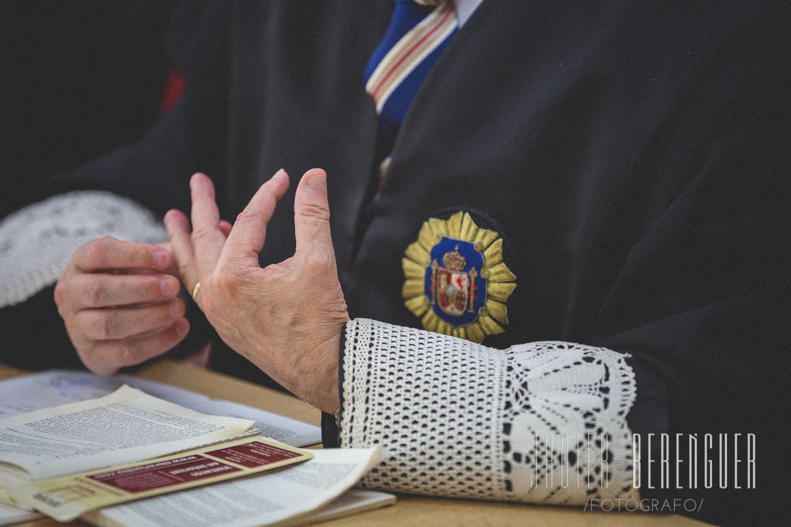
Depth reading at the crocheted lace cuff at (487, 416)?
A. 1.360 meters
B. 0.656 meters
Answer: B
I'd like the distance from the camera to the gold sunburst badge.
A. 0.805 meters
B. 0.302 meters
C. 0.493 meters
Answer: A
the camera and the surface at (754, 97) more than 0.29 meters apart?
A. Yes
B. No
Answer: A
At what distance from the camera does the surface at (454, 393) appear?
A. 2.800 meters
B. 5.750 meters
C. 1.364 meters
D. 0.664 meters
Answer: D
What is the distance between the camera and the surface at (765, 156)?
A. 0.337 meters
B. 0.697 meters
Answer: B
